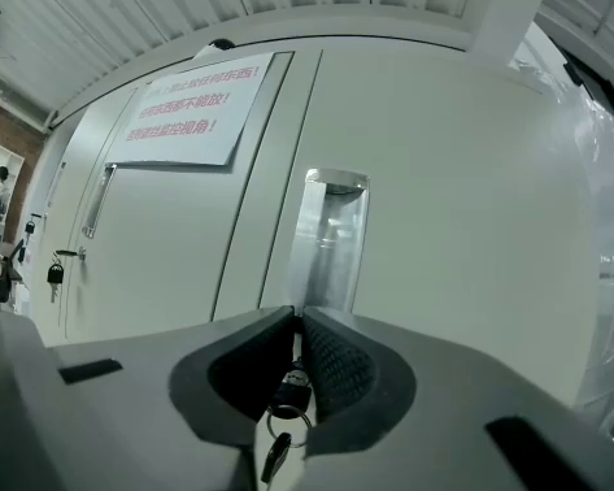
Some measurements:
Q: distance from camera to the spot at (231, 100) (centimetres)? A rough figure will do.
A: ~15cm
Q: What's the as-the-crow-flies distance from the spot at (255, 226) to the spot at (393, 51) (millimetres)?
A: ~218mm
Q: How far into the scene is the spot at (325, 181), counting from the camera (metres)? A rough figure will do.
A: ~0.13m
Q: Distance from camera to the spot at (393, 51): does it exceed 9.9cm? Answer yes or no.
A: Yes
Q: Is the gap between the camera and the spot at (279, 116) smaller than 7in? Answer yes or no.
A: Yes
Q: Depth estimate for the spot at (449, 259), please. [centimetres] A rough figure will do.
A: ~11cm
